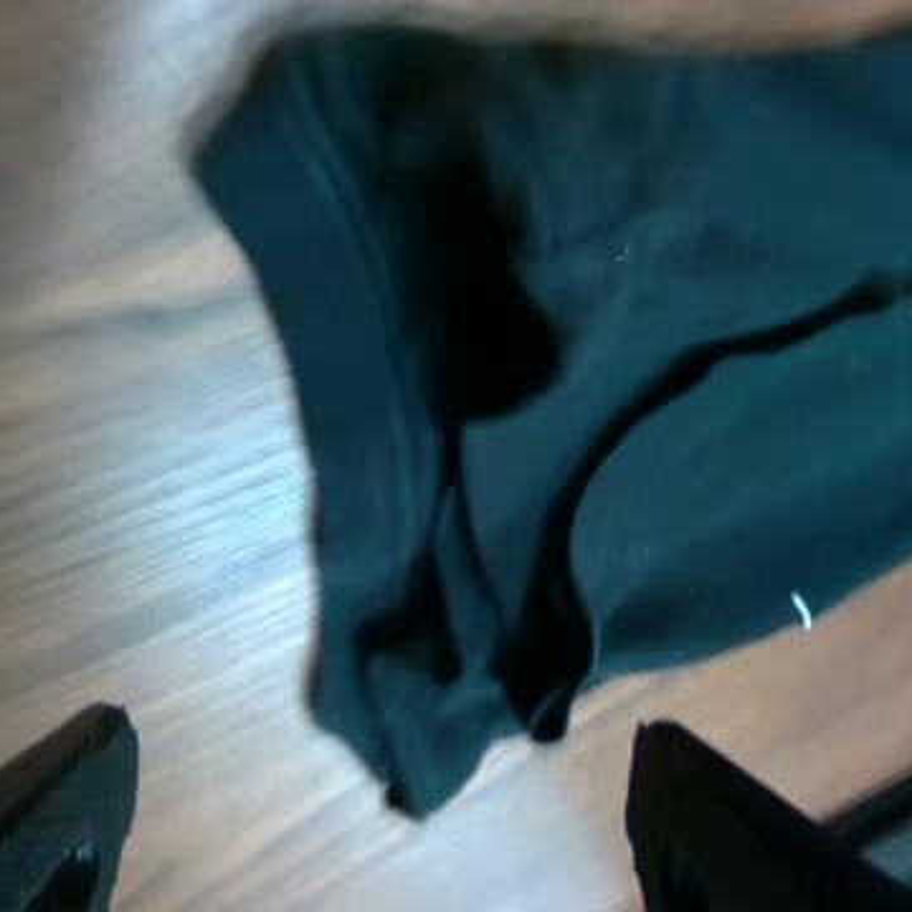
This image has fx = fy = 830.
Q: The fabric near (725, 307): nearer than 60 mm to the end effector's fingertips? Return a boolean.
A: False
